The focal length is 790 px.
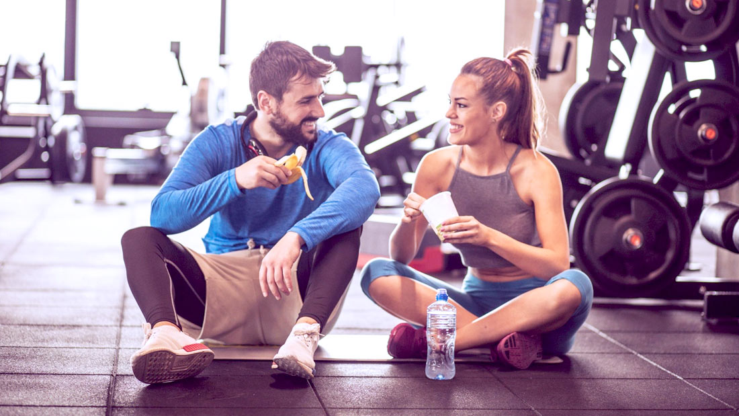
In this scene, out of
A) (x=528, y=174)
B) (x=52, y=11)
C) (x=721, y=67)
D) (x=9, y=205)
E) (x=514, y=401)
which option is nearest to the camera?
(x=514, y=401)

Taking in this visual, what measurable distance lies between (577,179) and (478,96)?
1.65m

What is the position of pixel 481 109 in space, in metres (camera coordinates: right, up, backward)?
(0.31, 0.28, -2.22)

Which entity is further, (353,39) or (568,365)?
(353,39)

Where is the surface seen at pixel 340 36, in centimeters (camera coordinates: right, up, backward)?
(-36, 210, -967)

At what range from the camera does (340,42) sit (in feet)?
31.6

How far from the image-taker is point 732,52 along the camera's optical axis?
126 inches

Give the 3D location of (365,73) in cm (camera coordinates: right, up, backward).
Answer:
(-4, 136, -798)

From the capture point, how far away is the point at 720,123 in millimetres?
3049

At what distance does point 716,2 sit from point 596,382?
67.4 inches

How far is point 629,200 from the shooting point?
123 inches

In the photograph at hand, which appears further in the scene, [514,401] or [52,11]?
[52,11]

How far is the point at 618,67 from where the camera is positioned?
13.3 ft

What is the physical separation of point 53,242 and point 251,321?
285 cm

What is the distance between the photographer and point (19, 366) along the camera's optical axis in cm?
204

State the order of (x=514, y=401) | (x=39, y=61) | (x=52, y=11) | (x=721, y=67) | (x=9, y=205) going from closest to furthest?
1. (x=514, y=401)
2. (x=721, y=67)
3. (x=9, y=205)
4. (x=39, y=61)
5. (x=52, y=11)

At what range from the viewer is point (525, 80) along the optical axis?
2275 millimetres

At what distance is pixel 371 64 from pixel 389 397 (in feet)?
16.9

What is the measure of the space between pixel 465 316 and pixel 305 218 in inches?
22.8

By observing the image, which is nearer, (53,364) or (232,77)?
(53,364)

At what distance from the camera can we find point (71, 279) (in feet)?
11.6

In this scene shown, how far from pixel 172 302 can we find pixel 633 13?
7.69 ft

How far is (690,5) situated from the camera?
118 inches
